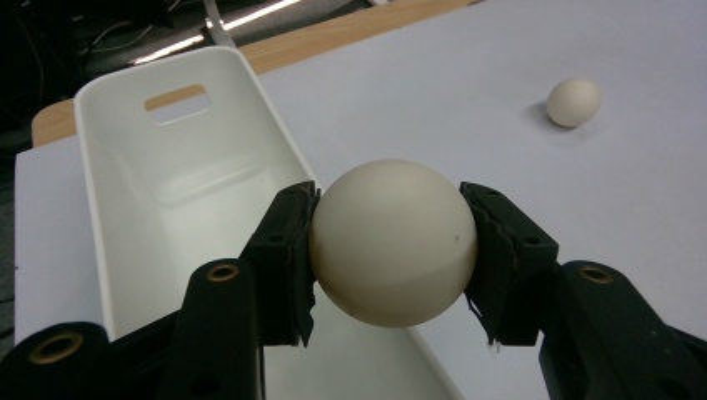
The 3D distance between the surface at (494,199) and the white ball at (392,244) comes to 3.3 centimetres.
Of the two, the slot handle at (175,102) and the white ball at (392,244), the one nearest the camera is the white ball.
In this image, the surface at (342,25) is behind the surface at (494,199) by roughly 37.8 centimetres.
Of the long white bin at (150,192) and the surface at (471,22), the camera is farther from the surface at (471,22).
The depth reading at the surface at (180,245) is 25.3 centimetres.
